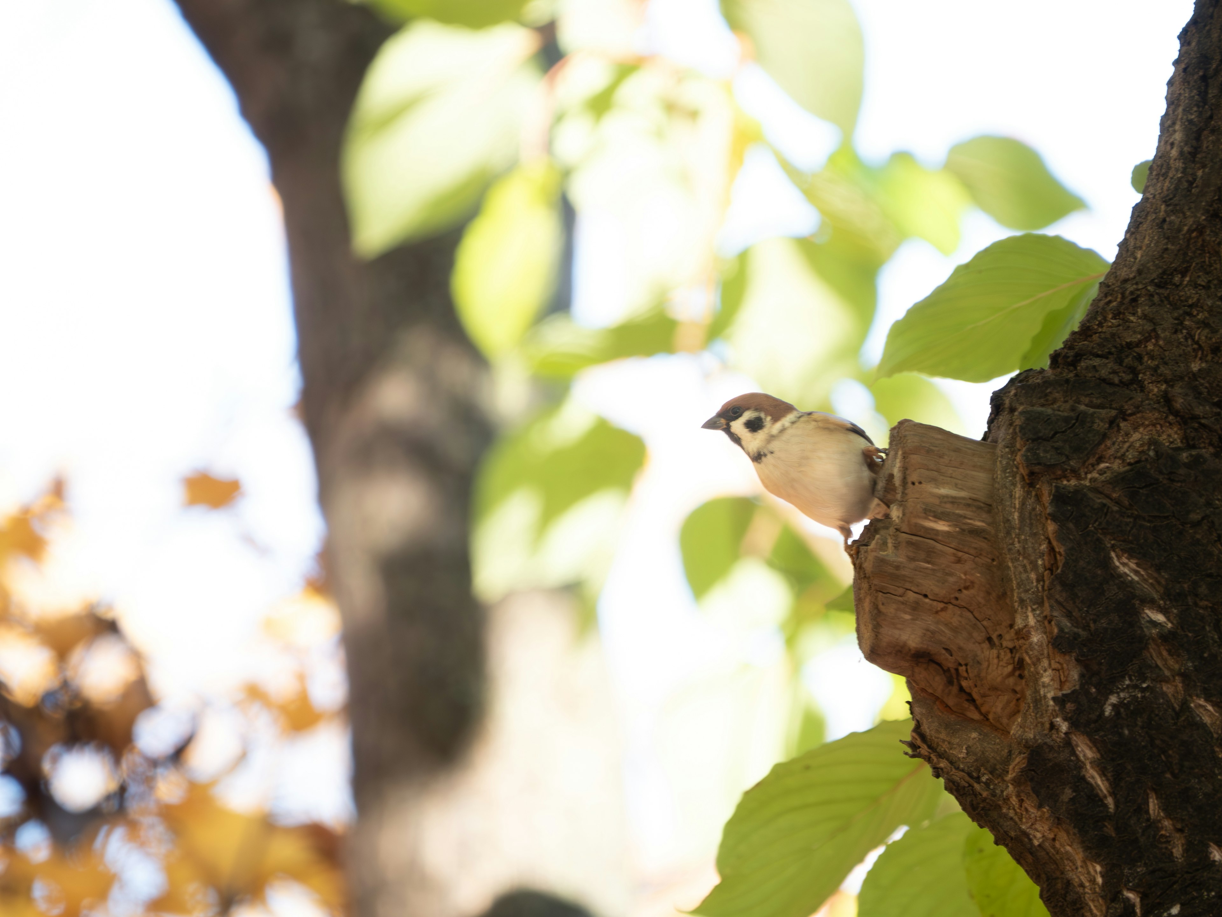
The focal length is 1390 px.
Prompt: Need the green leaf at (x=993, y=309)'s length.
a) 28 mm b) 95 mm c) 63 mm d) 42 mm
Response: b)

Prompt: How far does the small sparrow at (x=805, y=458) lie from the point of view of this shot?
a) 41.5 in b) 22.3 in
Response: b)

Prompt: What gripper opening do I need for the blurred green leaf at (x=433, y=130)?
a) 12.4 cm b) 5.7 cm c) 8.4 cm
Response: c)

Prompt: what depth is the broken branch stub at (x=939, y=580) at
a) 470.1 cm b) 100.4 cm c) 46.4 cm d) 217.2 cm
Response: c)

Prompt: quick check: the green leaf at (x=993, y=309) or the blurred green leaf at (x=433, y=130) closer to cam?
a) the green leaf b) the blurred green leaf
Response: a)

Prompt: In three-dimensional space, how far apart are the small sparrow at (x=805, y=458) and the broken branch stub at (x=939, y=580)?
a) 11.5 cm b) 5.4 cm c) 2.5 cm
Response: a)

